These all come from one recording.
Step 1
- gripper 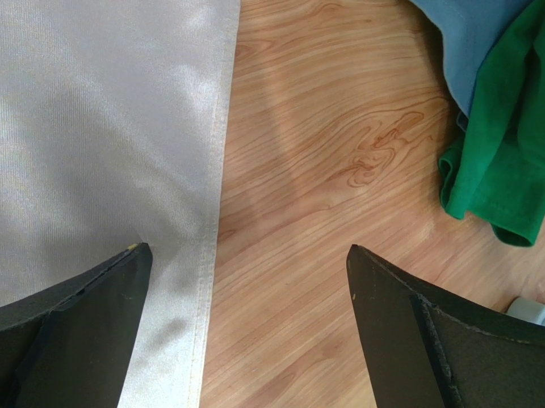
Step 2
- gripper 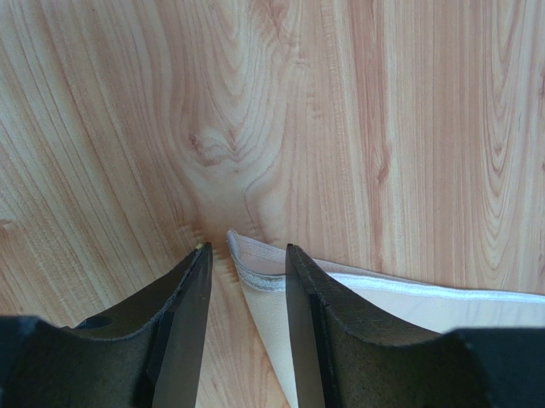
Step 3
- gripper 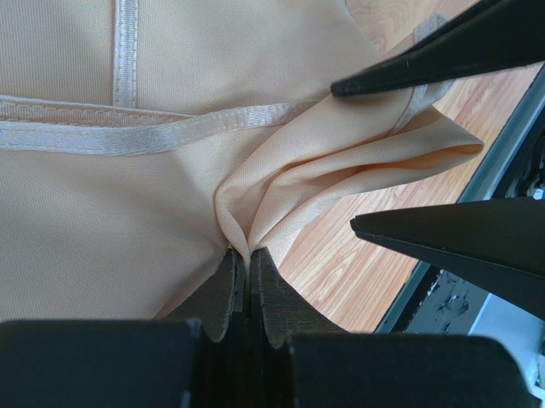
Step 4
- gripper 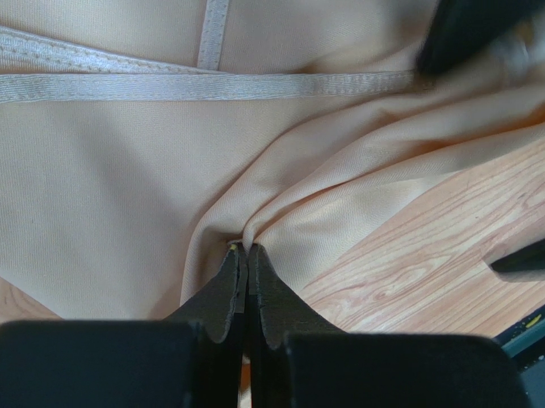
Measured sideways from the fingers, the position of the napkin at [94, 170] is 5.5 cm to the left.
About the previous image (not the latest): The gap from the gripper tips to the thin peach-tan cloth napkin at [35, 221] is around 7.6 cm.
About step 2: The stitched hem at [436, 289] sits 25.4 cm from the camera.
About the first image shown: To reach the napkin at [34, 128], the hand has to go left.
